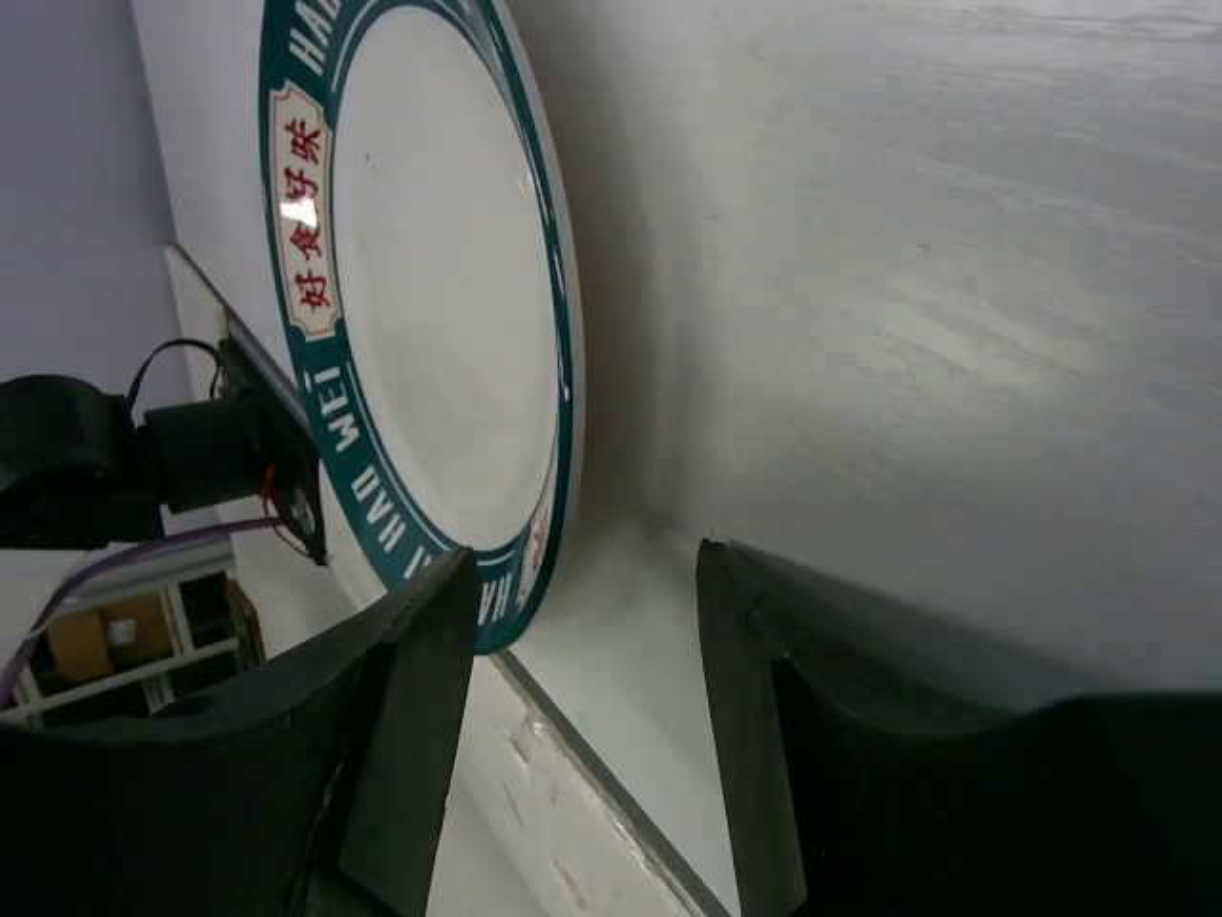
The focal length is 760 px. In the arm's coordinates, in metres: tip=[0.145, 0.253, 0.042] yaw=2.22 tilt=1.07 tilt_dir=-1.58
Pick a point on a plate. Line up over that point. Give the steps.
Plate: pixel (422, 243)
Where the gripper would land: (672, 536)
Gap right in the picture ≈ -0.107 m
Gap up in the picture ≈ 0.059 m
Picture right, in the arm's axes = (cos(yaw), sin(yaw)) = (cos(2.22), sin(2.22)) = (-0.605, 0.797)
Picture up, in the arm's axes = (-sin(yaw), cos(yaw)) = (-0.797, -0.605)
Move = gap right × picture right + gap up × picture up = -0.107 × (-0.605, 0.797) + 0.059 × (-0.797, -0.605) = (0.018, -0.121) m
Goal = tip + move = (0.145, 0.253) + (0.018, -0.121) = (0.163, 0.132) m
Distance to move = √(0.018² + (-0.121)²) = 0.122 m
Lined up before the move (within 0.02 m)? 0.122 ≥ 0.02, so no
